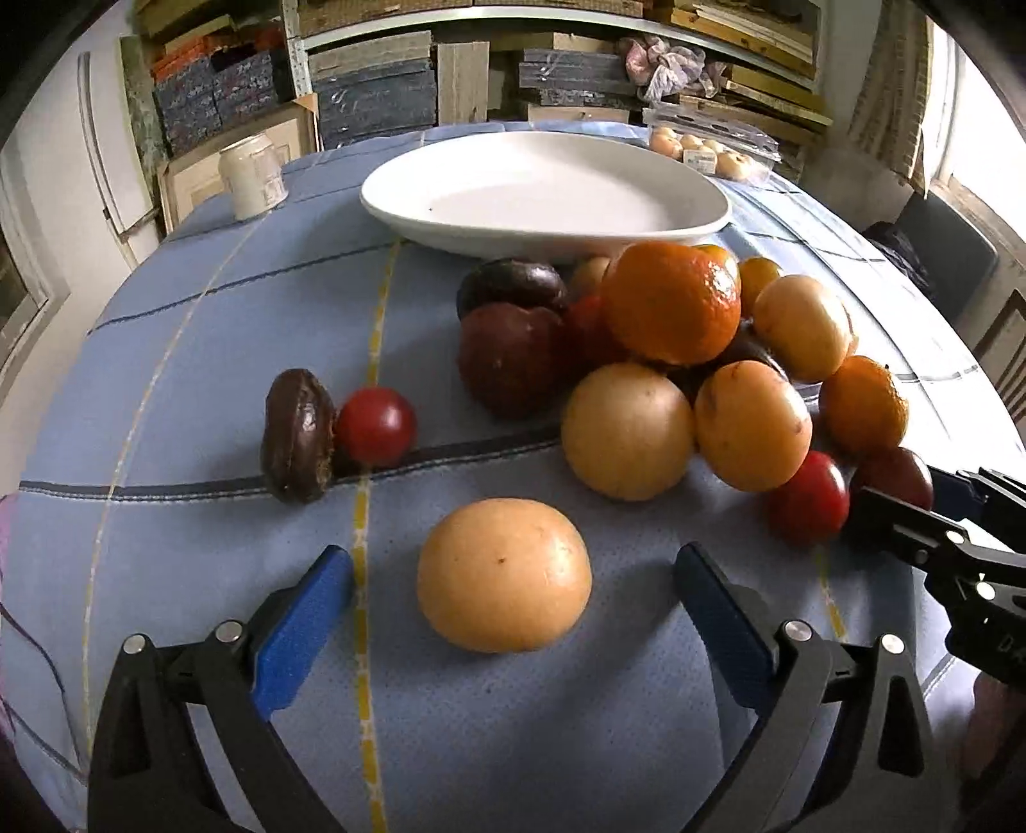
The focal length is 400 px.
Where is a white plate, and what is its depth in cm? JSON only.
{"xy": [532, 195], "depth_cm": 25.6}
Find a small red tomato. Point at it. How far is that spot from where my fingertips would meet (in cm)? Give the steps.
Where the fingertips would meet: at (514, 539), depth ≈ 13.1 cm
Small red tomato: at (376, 426), depth ≈ 11.9 cm
Forward = object depth − fingertip depth = 11.9 − 13.1 = -1.2 cm
Right of the fingertips ≈ -4.3 cm
Down from the fingertips ≈ -3.8 cm
Straight-line distance = √(forward² + right² + down²) = √((-1.2)² + (-4.3)² + (-3.8)²) = 5.9 cm
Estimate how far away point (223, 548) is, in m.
0.111
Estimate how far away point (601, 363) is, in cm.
13.2
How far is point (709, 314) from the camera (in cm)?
9.7
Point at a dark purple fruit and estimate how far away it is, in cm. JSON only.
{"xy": [297, 443], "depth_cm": 10.2}
